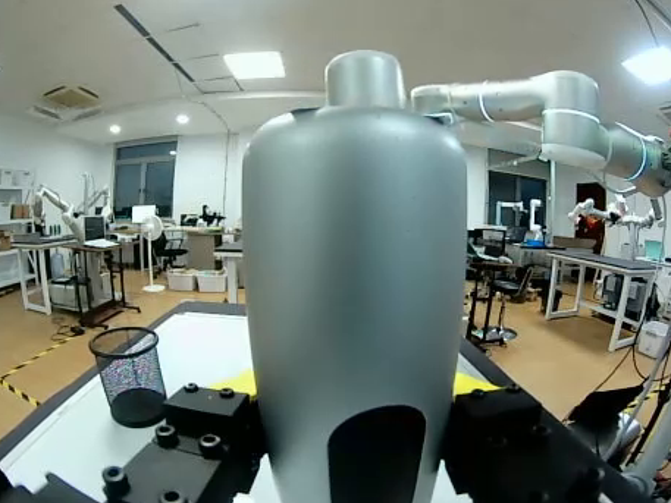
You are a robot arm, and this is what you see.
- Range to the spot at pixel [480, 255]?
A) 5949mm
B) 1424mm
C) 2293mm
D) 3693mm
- C) 2293mm
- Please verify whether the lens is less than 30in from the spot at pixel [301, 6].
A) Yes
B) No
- B) No
